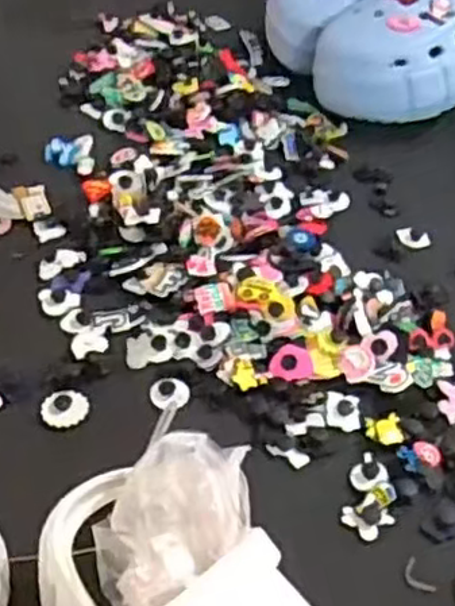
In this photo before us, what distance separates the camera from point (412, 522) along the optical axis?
18.81 inches

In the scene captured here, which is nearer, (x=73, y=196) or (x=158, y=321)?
(x=158, y=321)

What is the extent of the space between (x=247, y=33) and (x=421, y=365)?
48.3 cm

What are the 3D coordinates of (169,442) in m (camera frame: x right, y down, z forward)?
(-0.028, 0.068, 0.400)

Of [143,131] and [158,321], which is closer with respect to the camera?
[158,321]

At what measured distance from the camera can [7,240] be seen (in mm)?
658

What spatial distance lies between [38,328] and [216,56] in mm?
366

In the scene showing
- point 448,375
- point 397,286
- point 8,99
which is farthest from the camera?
point 8,99

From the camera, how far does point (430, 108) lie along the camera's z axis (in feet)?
2.45

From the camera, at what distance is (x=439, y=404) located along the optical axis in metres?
0.54

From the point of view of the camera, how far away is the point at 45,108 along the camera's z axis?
815 millimetres

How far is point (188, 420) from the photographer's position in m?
0.53

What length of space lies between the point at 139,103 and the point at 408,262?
0.967ft

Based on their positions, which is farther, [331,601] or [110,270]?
[110,270]

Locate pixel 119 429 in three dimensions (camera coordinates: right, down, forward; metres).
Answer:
(-0.068, 0.080, 0.524)

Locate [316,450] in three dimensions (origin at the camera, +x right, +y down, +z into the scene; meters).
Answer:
(0.056, 0.093, 0.514)

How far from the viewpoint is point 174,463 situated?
1.287ft

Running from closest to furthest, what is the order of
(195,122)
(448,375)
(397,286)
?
1. (448,375)
2. (397,286)
3. (195,122)

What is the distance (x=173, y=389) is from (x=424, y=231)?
0.855ft

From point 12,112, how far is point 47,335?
0.33 m

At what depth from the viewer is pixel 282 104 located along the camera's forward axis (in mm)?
780

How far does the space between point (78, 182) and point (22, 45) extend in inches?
11.08

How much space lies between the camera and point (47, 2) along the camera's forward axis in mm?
942
